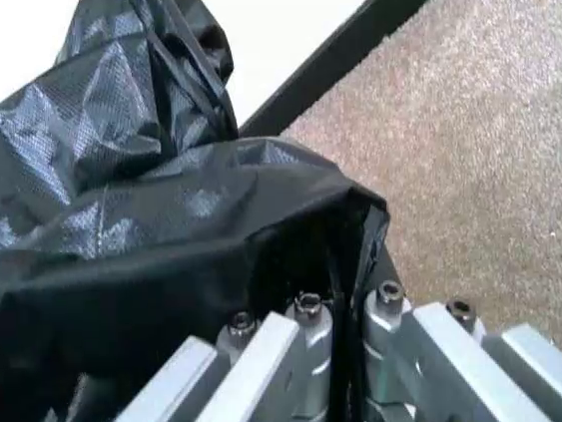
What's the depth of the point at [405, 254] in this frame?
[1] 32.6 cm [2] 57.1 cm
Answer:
[1] 32.6 cm
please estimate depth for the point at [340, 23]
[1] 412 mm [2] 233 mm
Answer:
[1] 412 mm
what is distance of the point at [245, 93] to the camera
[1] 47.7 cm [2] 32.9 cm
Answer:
[1] 47.7 cm
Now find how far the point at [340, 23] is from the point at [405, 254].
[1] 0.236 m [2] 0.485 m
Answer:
[1] 0.236 m
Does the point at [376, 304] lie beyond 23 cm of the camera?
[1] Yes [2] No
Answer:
[2] No
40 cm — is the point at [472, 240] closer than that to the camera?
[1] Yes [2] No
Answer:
[1] Yes
